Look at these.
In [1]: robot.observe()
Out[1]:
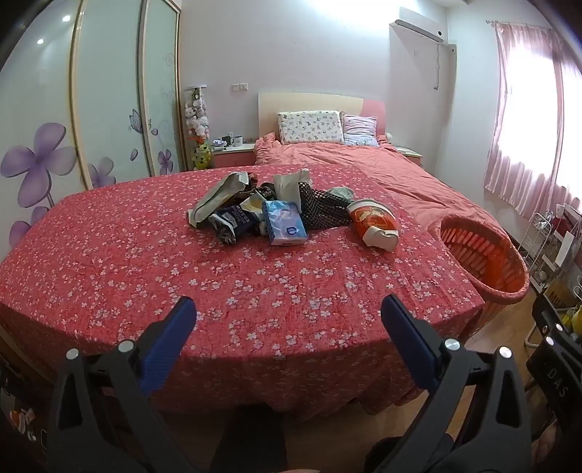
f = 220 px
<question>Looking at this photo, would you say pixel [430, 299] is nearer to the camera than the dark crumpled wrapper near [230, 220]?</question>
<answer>yes</answer>
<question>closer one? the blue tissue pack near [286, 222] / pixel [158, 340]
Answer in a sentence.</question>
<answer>Weighing the blue tissue pack near [286, 222] against pixel [158, 340] for camera distance, the nearer is pixel [158, 340].</answer>
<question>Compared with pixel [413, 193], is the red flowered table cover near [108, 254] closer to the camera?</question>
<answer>yes</answer>
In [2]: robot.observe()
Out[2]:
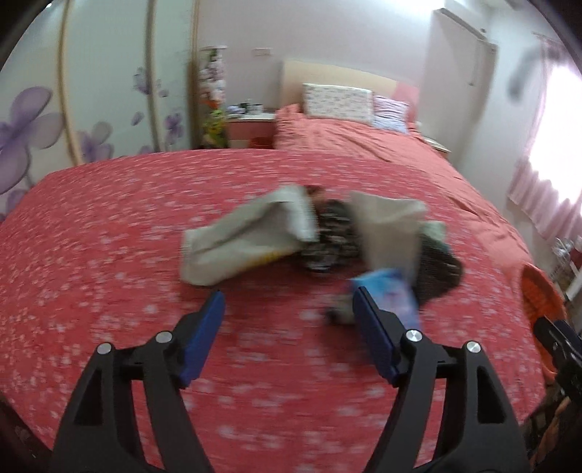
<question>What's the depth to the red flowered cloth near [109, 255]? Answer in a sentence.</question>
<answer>The red flowered cloth near [109, 255] is at a depth of 0.201 m.</answer>
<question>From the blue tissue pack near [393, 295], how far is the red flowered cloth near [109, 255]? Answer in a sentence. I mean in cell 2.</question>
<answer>The distance from the blue tissue pack near [393, 295] to the red flowered cloth near [109, 255] is 0.299 m.</answer>
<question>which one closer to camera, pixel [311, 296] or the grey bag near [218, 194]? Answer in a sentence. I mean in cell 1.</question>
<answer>Measured from the camera, the closer of pixel [311, 296] and the grey bag near [218, 194] is pixel [311, 296].</answer>
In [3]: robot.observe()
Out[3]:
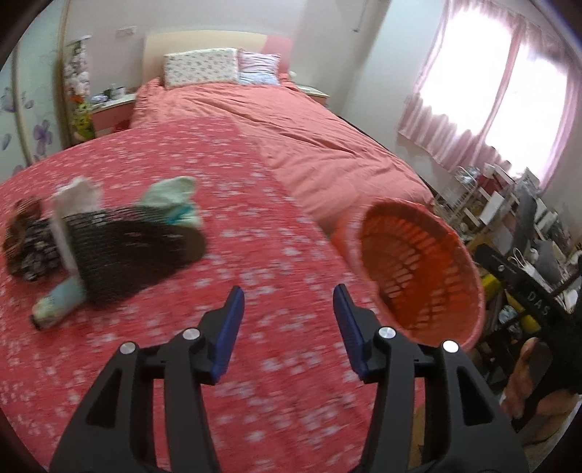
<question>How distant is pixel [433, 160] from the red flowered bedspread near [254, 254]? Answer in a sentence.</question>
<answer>distance from the red flowered bedspread near [254, 254] to pixel [433, 160] is roughly 2.464 m</answer>
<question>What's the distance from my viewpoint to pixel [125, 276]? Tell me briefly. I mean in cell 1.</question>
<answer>Looking through the camera, pixel [125, 276] is about 0.247 m away.</answer>
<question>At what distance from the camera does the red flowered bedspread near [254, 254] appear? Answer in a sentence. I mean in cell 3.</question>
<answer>The camera is separated from the red flowered bedspread near [254, 254] by 0.205 m.</answer>
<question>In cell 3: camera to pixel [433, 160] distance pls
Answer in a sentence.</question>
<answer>From where the picture was taken, pixel [433, 160] is about 1.921 m away.</answer>
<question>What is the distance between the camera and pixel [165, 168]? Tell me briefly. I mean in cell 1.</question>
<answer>The z-distance from the camera to pixel [165, 168] is 1.697 m.</answer>
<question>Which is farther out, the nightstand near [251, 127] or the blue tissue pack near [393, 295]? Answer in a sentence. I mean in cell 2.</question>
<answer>Out of the nightstand near [251, 127] and the blue tissue pack near [393, 295], the one further from the camera is the nightstand.</answer>
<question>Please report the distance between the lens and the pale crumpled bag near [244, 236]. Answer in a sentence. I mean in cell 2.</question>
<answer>The pale crumpled bag near [244, 236] sits 0.176 m from the camera.</answer>
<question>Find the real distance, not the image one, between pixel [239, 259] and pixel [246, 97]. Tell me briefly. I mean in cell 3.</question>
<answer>The straight-line distance between pixel [239, 259] and pixel [246, 97] is 1.577 m.</answer>
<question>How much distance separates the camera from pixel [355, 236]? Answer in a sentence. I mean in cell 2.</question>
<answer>From where the picture was taken, pixel [355, 236] is about 0.226 m away.</answer>
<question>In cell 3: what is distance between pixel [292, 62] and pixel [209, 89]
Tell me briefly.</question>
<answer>The 3D distance between pixel [292, 62] and pixel [209, 89] comes to 1.171 m.</answer>
